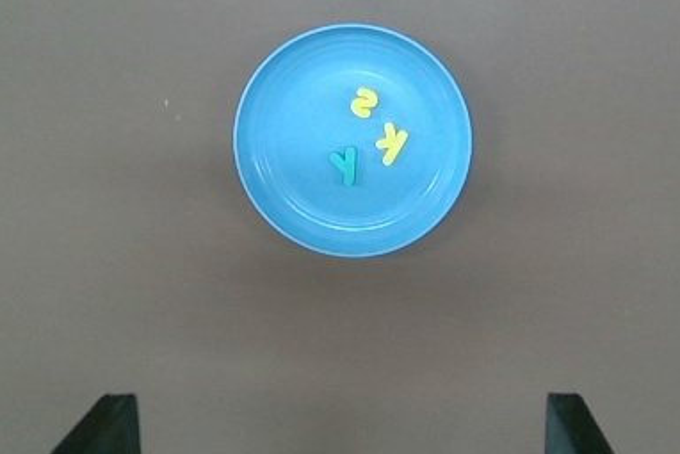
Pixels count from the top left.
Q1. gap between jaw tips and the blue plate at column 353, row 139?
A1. Around 435 mm to the blue plate at column 353, row 139.

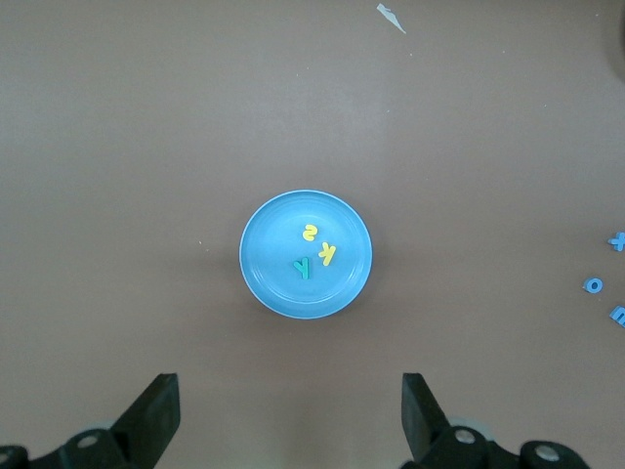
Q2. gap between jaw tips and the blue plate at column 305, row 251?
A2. Around 421 mm to the blue plate at column 305, row 251.

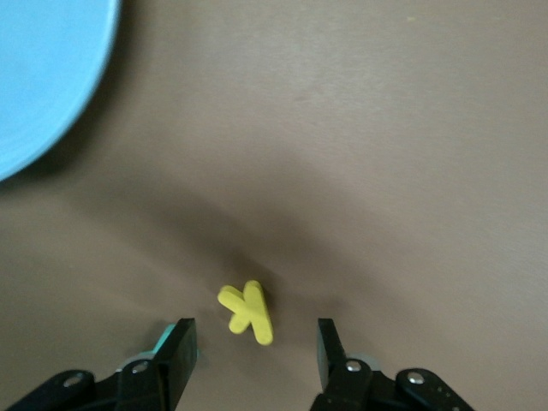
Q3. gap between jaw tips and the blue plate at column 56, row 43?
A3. Around 161 mm to the blue plate at column 56, row 43.

